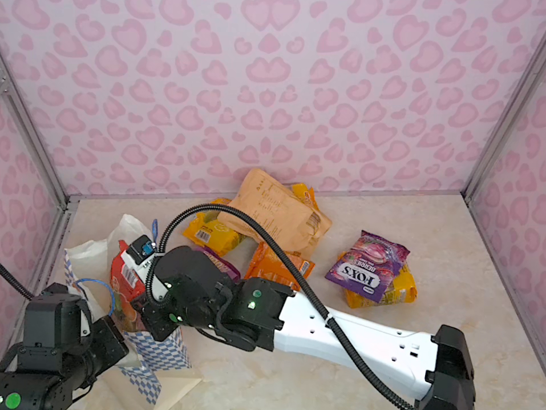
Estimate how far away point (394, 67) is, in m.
0.98
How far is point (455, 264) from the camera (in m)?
1.08
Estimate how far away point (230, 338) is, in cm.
52.2
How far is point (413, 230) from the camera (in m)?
1.16
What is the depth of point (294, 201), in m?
1.08
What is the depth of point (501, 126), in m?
1.08
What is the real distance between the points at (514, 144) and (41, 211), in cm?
125.1
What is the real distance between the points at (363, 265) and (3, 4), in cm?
93.5
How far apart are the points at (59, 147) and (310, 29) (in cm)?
69.7
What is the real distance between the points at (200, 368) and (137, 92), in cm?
65.1
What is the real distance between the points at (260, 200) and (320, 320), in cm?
60.1
